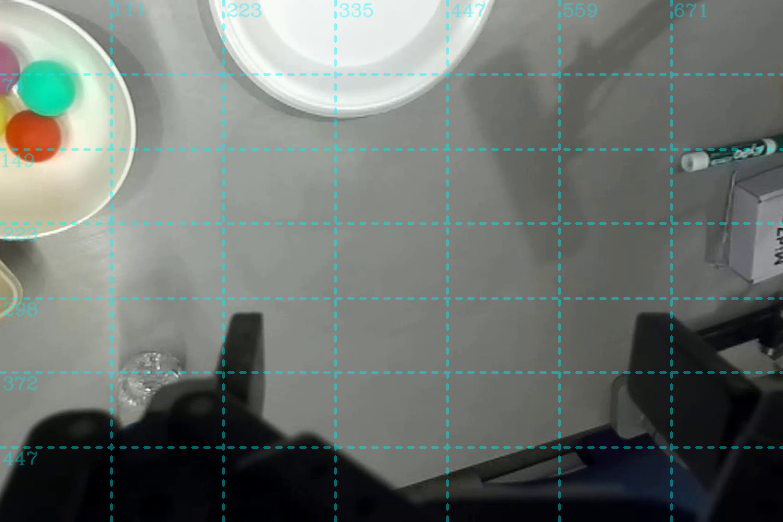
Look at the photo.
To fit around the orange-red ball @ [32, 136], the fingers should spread 4.0 centimetres.
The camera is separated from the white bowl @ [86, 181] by 52.2 centimetres.
